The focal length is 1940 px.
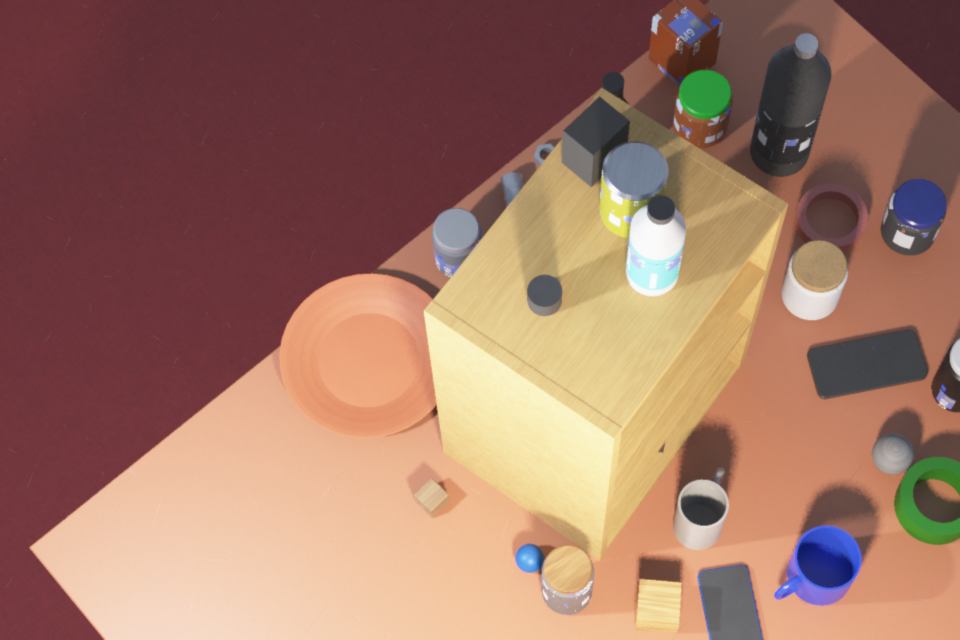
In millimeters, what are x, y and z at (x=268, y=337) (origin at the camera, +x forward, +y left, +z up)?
(3496, 380, -31)

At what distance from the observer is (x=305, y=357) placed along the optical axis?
9.066ft

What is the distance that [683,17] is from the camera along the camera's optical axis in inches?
111.31

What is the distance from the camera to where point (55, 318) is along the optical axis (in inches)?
138.60

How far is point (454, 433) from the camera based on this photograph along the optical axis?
8.512 ft

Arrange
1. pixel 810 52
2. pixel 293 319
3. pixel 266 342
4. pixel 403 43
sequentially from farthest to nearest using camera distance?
1. pixel 403 43
2. pixel 266 342
3. pixel 293 319
4. pixel 810 52

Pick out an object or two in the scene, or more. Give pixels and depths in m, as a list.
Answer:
- jar [454,238]: 2.726 m
- cube [431,498]: 2.654 m

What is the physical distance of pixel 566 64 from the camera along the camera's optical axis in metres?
3.691

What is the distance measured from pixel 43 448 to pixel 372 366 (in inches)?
36.27

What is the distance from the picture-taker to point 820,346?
9.031 ft

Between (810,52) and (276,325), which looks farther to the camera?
(276,325)

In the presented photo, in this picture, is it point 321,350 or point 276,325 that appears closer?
point 321,350

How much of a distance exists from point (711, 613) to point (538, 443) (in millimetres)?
412

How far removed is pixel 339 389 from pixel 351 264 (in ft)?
2.694

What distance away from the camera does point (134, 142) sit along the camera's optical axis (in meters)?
3.652

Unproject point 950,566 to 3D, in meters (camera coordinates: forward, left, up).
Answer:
(2.634, -0.637, -0.334)

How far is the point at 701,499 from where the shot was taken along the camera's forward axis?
2651mm

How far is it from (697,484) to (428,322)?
0.524 m
